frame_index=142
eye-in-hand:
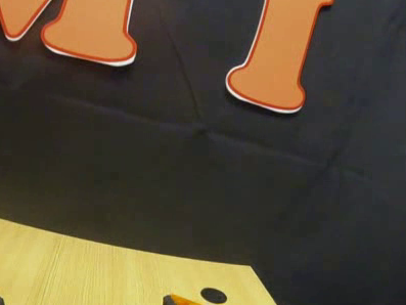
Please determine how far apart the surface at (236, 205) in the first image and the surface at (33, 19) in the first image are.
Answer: 0.517 m
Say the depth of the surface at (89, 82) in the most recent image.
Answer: 0.477 m
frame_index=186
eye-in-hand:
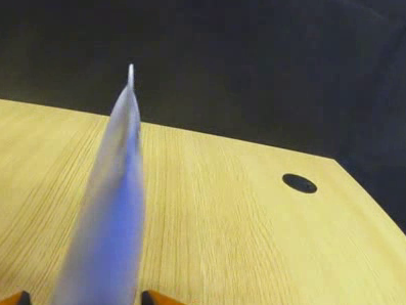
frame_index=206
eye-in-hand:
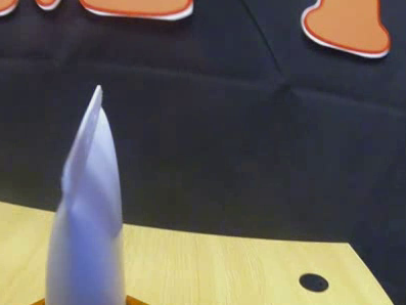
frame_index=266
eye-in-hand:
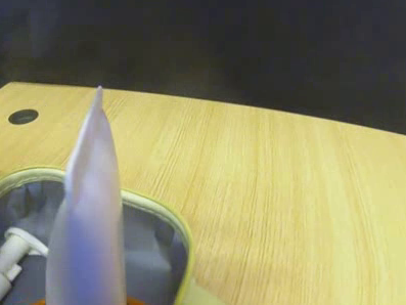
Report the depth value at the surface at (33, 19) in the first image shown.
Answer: 0.415 m
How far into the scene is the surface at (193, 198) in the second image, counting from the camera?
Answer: 0.360 m
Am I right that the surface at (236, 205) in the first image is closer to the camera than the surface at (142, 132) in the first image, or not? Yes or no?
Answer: No
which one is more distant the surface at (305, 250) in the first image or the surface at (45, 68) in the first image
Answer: The surface at (305, 250) in the first image
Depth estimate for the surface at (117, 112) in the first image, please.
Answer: 0.507 m
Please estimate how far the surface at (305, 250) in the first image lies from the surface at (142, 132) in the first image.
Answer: 0.501 m
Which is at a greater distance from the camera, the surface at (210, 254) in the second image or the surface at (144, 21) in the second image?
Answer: The surface at (144, 21) in the second image
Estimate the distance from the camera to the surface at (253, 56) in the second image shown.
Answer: 0.483 m
